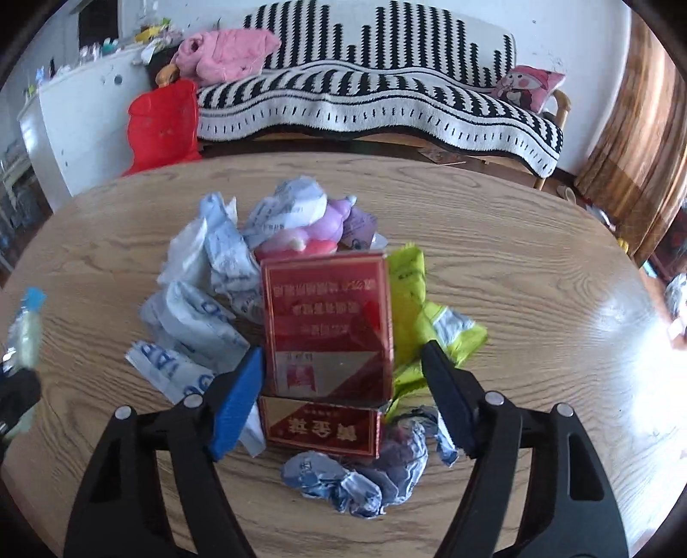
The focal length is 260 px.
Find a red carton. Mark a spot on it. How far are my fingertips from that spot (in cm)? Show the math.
Where the fingertips would meet: at (347, 354), depth ≈ 12.9 cm
Red carton: at (327, 307), depth ≈ 10.5 cm
Ahead = object depth - fingertip depth = 10.5 - 12.9 = -2.4 cm
Right of the fingertips ≈ -0.8 cm
Down from the fingertips ≈ -2.6 cm
Total distance = √(ahead² + right² + down²) = √((-2.4)² + (-0.8)² + (-2.6)²) = 3.6 cm
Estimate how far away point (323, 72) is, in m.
0.734
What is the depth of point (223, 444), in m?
0.063
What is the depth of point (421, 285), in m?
0.133
